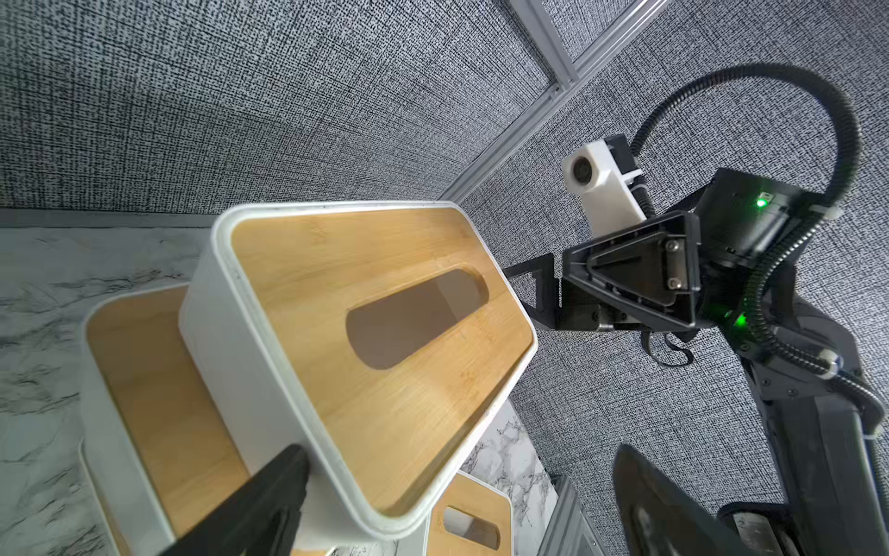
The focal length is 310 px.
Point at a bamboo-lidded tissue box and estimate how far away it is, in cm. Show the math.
Location: (331, 337)
Endpoints: (281, 204), (443, 492)
Apparent span = sqrt((443 - 281)^2 + (492 - 204)^2) = 330 px
Actual span ≈ 11.9 cm
Depth = focal length * actual span / apparent span = 310 * 11.9 / 330 = 11.2 cm
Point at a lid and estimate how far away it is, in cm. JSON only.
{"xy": [328, 265], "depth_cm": 12.5}
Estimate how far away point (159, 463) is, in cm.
10.7
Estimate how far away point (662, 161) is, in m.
0.59
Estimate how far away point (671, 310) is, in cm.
17.8
